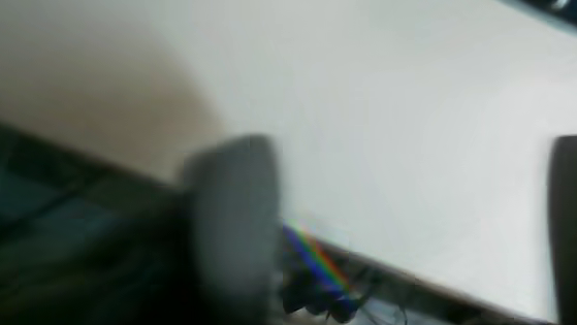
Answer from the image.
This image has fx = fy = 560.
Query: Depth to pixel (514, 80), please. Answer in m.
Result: 0.193 meters
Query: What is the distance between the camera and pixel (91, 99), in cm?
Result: 19.4 centimeters
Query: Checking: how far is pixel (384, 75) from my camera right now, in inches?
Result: 7.6 inches
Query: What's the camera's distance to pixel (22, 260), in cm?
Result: 84.9 centimeters
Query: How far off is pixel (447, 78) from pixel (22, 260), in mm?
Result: 786 millimeters
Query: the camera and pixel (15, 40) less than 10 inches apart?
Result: Yep
